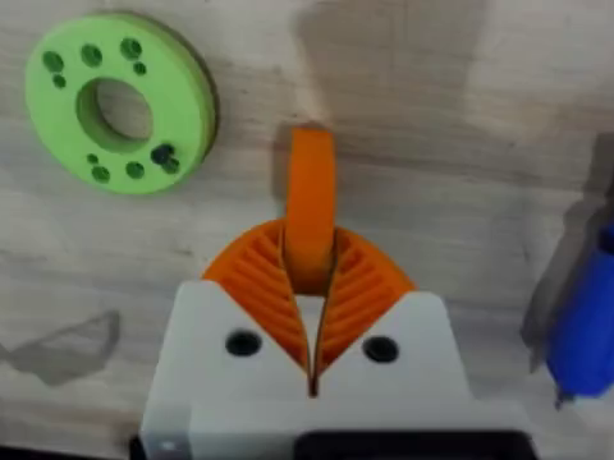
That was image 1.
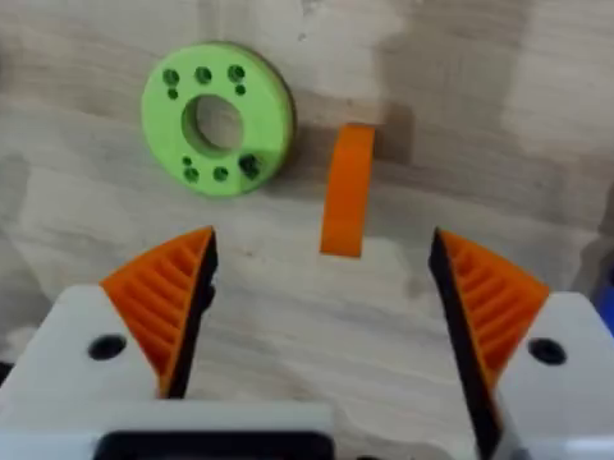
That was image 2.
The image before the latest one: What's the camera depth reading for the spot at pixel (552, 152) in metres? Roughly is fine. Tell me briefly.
0.24 meters, roughly.
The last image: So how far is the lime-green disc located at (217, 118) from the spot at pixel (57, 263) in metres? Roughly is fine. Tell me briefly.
0.18 meters or so.
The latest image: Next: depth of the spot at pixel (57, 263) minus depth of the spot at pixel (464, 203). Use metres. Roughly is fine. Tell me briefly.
0.07 meters more distance.
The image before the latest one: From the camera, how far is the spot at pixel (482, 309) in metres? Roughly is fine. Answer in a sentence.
The camera is 0.30 meters from the spot at pixel (482, 309).
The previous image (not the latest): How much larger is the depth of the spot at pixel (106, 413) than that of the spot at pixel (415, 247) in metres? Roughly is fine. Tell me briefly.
0.10 meters, approximately.
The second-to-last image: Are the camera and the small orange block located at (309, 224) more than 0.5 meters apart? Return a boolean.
False
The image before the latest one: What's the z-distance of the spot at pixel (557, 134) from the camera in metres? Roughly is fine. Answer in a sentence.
It's roughly 0.24 meters from the lens.
